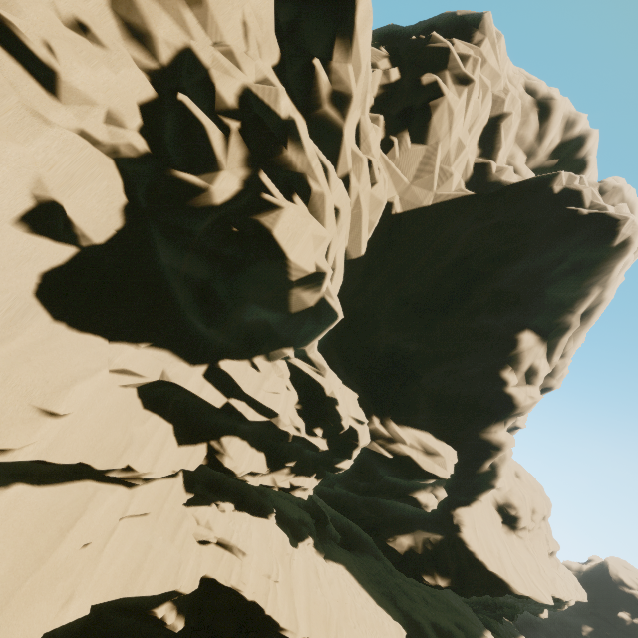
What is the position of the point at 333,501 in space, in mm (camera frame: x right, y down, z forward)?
(1226, 15519, 27062)

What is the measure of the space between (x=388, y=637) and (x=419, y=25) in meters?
36.1

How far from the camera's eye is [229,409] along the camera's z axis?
39.7 feet

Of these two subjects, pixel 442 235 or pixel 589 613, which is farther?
pixel 589 613

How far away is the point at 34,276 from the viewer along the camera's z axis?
6.81 m

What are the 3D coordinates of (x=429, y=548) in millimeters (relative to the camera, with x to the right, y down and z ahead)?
(8034, 16759, 23266)

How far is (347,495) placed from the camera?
87.2 ft

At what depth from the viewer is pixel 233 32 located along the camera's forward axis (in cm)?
831

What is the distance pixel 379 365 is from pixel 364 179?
1361 cm

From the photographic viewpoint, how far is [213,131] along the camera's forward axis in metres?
7.78

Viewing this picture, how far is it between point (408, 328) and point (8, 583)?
20.9m

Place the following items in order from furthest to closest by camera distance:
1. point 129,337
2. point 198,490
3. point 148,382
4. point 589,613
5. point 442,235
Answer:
point 589,613
point 442,235
point 198,490
point 148,382
point 129,337

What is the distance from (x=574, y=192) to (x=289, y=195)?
20.0 metres

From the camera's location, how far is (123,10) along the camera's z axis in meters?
6.87

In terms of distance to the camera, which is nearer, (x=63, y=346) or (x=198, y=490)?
(x=63, y=346)

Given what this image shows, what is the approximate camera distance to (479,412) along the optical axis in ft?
76.6

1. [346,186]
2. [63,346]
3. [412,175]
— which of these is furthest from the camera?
[412,175]

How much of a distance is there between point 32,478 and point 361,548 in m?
30.6

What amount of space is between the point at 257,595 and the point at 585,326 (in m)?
28.4

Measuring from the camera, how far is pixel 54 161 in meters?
6.33

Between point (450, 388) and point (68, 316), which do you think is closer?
point (68, 316)

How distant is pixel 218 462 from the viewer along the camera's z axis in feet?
42.0

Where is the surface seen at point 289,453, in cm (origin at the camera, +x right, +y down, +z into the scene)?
(-148, 672, 1600)
